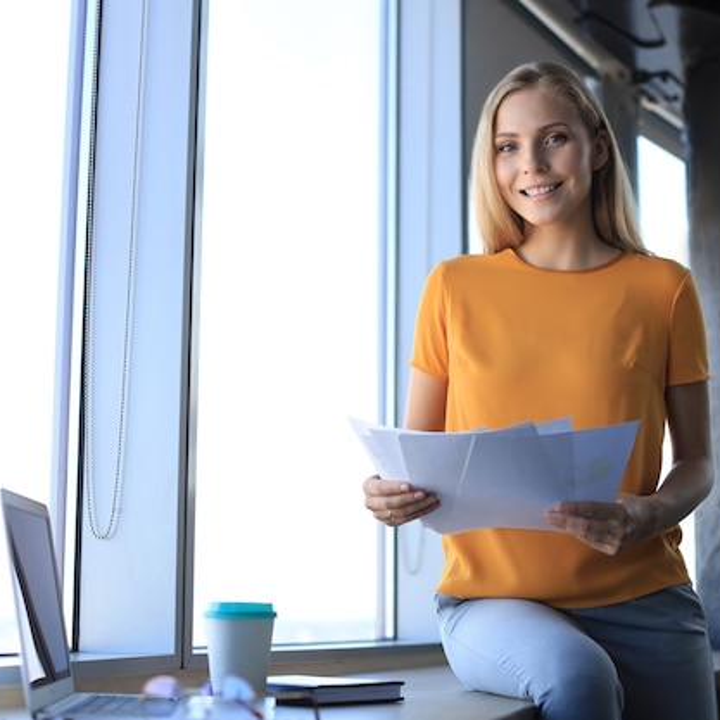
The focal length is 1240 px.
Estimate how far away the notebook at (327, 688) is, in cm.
176.1
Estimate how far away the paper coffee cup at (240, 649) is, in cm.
165.2
